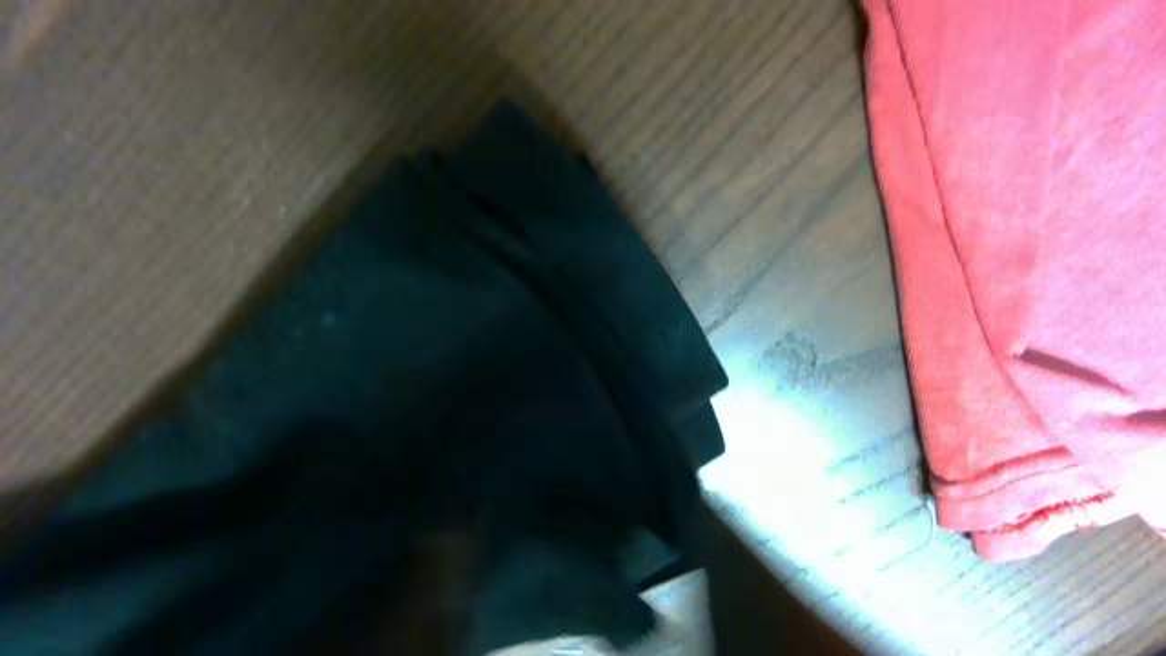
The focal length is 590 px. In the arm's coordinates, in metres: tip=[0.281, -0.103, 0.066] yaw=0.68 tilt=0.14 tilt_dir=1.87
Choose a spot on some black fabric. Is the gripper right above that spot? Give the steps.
Black fabric: at (467, 381)
Where the gripper would land: (565, 378)
Error right in the image ≈ -0.027 m
Error up in the image ≈ -0.002 m
Image right, in the arm's axes = (cos(yaw), sin(yaw)) = (cos(0.68), sin(0.68)) = (0.778, 0.629)
Image up, in the arm's axes = (-sin(yaw), cos(yaw)) = (-0.629, 0.778)
Move = error right × image right + error up × image up = -0.027 × (0.778, 0.629) + (-0.002) × (-0.629, 0.778) = (-0.020, -0.019) m
New position = tip + move = (0.281, -0.103) + (-0.020, -0.019) = (0.261, -0.122) m
Length of the move = √((-0.020)² + (-0.019)²) = 0.028 m
Lined up (within 0.02 m)? 0.028 ≥ 0.02, so no
